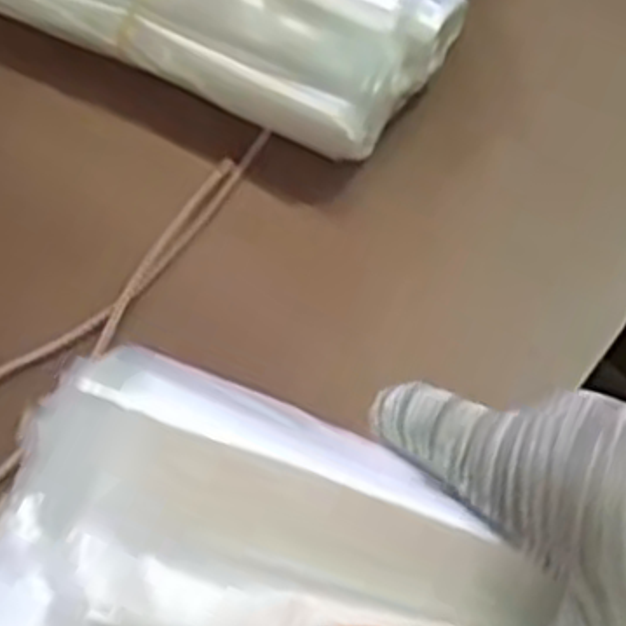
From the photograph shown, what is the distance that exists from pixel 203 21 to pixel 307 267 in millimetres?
106

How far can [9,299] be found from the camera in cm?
43.2

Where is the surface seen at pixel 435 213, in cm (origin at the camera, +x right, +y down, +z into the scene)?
(4.9, -4.0, 44.8)

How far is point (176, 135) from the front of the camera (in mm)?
454

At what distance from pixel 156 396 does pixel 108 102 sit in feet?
0.757

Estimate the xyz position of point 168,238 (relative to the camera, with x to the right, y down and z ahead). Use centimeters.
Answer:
(-5.5, -2.9, 43.5)

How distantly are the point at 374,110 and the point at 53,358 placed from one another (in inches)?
5.97

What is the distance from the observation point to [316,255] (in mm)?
442

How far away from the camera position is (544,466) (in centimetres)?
26.3

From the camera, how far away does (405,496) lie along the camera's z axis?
0.886 feet

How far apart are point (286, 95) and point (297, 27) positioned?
3.0cm

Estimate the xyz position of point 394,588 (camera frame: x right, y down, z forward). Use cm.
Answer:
(2.0, 6.6, 27.4)

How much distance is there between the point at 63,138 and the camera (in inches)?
18.22

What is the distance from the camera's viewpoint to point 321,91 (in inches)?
16.73

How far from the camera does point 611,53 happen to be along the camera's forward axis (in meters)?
0.473

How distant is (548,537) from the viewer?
263 millimetres

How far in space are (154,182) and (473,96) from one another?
0.138 metres
